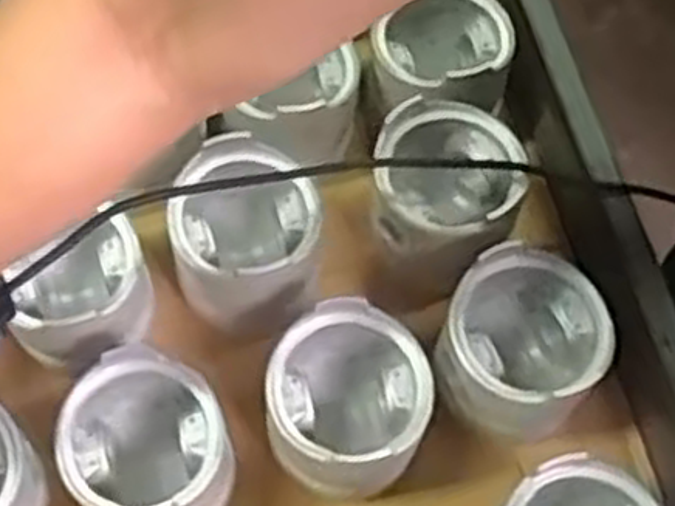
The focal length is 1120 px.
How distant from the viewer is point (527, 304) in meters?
0.632

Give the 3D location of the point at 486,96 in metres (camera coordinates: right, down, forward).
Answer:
(0.087, -0.092, 0.661)

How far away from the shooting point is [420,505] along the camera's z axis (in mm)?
627

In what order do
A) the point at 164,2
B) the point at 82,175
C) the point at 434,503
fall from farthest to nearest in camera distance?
1. the point at 434,503
2. the point at 82,175
3. the point at 164,2

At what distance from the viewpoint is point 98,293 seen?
64.0 cm

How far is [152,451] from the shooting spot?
0.622 metres

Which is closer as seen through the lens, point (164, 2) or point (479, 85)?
point (164, 2)

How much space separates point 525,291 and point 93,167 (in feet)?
1.022

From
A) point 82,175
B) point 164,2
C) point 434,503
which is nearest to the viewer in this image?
point 164,2

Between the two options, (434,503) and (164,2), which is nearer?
(164,2)

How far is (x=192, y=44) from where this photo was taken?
1.139 ft

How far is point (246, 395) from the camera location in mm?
665

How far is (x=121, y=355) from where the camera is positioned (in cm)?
56.9

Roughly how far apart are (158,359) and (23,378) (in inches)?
4.52

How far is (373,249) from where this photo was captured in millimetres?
682

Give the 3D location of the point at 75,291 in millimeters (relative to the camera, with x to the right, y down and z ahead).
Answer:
(-152, 22, 640)

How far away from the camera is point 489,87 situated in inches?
25.87

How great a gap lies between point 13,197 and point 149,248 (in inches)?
10.06

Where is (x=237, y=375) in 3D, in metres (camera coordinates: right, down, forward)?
(-0.060, 0.073, 0.667)

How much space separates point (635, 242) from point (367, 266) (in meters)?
0.158

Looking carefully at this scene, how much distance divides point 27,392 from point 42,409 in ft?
0.044

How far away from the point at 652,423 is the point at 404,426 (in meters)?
0.154
